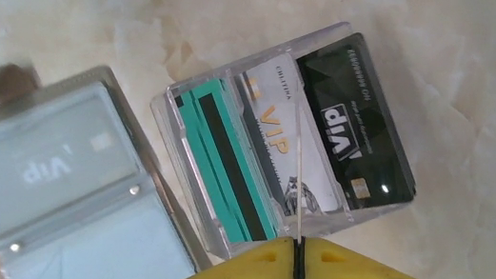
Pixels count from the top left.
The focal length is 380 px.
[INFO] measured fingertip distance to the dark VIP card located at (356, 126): 112 mm
